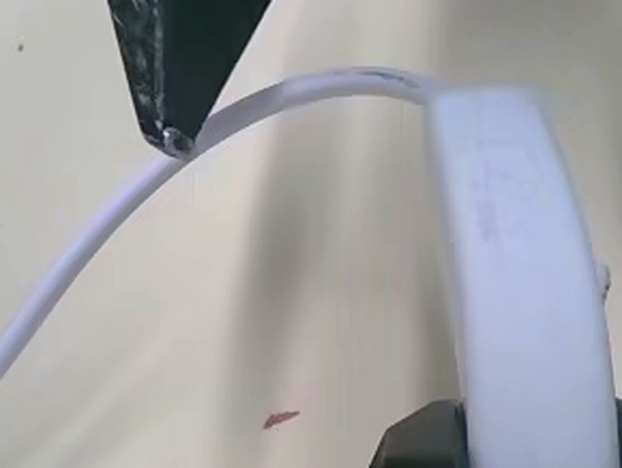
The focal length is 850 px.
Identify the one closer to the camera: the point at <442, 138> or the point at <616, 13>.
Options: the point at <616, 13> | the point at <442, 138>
the point at <442, 138>

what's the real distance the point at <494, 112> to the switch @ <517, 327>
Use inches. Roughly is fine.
1 in

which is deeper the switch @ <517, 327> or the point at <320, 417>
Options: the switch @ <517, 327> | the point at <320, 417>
the point at <320, 417>

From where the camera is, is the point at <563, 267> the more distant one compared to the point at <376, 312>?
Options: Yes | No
No

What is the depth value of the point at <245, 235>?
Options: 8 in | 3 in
8 in

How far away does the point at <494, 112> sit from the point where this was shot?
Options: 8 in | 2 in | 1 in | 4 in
4 in

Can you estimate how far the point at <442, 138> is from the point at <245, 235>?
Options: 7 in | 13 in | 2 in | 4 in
4 in

